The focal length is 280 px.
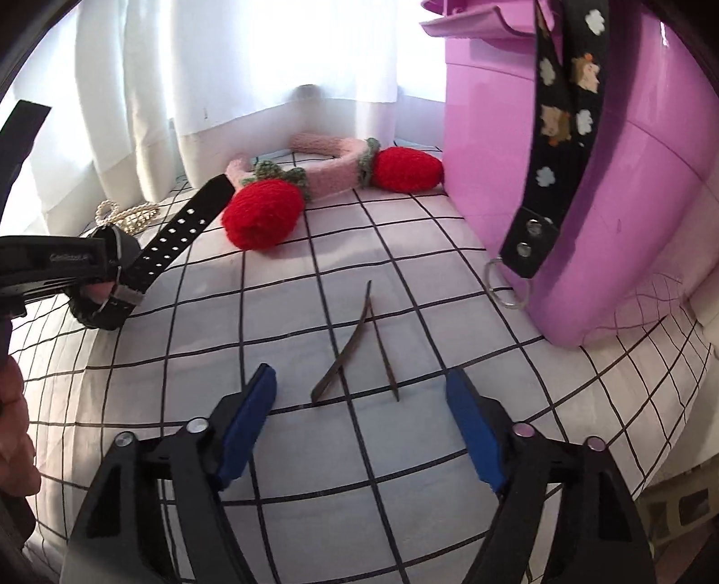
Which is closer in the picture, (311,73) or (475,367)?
(475,367)

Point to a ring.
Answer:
(513, 305)

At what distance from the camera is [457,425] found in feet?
0.30

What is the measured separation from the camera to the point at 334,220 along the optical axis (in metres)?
0.19

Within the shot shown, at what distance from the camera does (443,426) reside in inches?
3.59

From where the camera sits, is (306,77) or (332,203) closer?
(332,203)

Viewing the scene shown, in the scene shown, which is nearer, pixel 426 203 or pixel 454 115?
pixel 454 115

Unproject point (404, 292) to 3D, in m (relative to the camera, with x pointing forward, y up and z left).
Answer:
(0.139, 0.000, -0.023)

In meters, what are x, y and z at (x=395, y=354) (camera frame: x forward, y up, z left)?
(0.114, -0.026, -0.015)

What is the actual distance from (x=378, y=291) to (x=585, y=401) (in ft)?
0.39

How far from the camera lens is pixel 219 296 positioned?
0.459 feet

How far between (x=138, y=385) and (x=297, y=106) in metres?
0.32

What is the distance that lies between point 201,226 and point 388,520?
0.15m

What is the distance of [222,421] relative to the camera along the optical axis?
69 millimetres

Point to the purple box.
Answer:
[585,179]

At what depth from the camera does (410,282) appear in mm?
145

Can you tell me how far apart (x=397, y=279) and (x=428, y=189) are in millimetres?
121

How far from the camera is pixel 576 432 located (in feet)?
0.27

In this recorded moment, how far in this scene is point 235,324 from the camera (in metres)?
0.13
